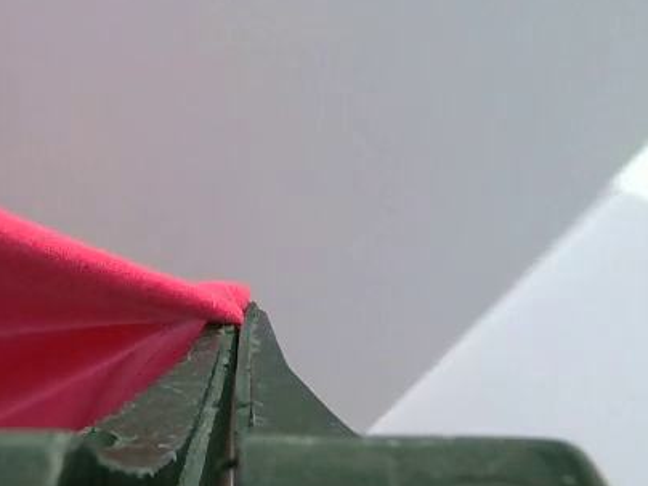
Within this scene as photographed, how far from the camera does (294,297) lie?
727 millimetres

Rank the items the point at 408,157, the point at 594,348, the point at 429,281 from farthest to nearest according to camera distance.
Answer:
the point at 429,281 > the point at 408,157 > the point at 594,348

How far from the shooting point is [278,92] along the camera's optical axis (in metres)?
0.654

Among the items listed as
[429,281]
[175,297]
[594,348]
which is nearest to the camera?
[175,297]

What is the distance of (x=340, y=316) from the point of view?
29.05 inches

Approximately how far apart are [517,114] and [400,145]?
0.409ft

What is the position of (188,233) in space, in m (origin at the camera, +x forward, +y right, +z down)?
(0.692, -0.151, -0.011)

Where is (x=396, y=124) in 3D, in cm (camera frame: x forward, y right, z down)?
(67.5, 7.6, -12.5)

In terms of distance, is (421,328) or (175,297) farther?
(421,328)

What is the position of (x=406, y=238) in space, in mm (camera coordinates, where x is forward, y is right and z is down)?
(714, 90, -5)

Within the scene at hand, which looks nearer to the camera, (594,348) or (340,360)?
(594,348)

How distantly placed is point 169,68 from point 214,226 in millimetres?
176

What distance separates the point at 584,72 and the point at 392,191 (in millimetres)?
228

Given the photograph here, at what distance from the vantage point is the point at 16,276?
144 millimetres

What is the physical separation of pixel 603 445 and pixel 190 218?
0.456 meters

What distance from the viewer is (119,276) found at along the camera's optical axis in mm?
147

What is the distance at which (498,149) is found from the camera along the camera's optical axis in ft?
2.265

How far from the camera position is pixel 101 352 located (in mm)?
153

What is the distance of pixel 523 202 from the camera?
2.331ft

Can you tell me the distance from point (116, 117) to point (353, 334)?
0.361m

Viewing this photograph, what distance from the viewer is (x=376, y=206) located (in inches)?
27.58

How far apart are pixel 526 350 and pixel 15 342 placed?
24.30 inches
